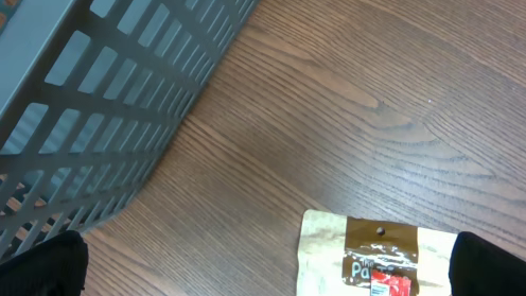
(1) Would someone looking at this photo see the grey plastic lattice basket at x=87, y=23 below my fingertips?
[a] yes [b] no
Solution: b
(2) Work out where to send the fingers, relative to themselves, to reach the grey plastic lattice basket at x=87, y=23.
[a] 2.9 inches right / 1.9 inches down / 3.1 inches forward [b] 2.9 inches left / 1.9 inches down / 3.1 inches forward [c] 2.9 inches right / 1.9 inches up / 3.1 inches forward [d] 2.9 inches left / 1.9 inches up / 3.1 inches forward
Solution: d
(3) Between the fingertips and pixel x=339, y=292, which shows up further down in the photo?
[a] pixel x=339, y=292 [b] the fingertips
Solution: a
